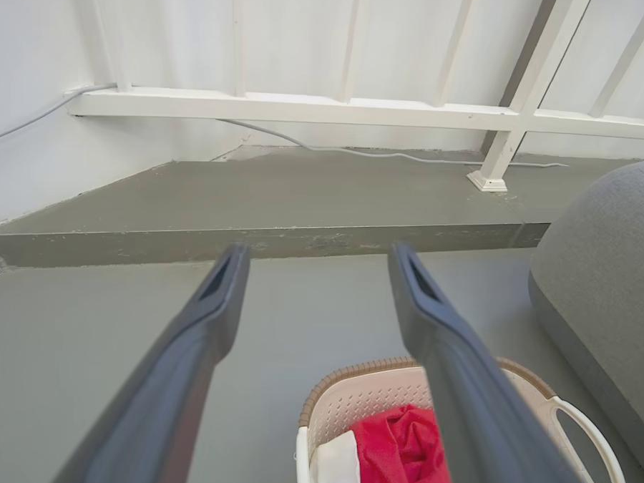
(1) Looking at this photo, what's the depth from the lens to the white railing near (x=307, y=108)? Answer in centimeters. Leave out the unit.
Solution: 63.9
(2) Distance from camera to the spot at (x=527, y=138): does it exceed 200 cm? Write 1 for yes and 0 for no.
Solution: 0
